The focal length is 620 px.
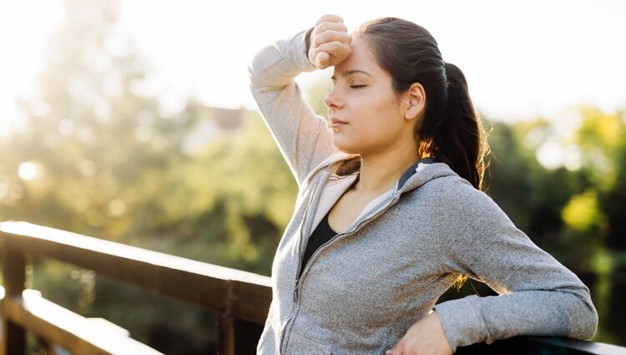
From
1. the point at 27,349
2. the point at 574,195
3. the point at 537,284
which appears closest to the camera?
the point at 537,284

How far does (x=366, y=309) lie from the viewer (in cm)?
119

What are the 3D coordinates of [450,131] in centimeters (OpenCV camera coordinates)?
(31, -10, 140)

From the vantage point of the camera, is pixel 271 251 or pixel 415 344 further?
pixel 271 251

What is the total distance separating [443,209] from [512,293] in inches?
7.7

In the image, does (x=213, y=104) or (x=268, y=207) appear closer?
(x=268, y=207)

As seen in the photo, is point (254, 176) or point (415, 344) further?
point (254, 176)

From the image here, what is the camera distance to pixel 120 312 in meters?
16.4

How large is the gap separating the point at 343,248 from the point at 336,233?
4.5 inches

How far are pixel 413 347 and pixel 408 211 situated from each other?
0.26 meters

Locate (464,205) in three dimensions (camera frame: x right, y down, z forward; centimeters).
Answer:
(28, 5, 113)

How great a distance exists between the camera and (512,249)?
3.53 ft

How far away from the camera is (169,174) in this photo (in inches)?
766

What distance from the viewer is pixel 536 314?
1.00m

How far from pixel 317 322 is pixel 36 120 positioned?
18253 mm

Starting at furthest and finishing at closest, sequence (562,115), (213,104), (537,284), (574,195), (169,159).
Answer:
(213,104) > (562,115) > (574,195) > (169,159) > (537,284)

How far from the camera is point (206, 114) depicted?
2084 cm

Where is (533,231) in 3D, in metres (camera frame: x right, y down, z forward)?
(7.86, 1.93, 21.97)

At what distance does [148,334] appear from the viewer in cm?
1650

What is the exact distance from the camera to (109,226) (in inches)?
761

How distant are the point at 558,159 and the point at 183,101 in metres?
14.9

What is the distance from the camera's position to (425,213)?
1.16m

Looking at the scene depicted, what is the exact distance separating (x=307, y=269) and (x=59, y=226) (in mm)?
18563
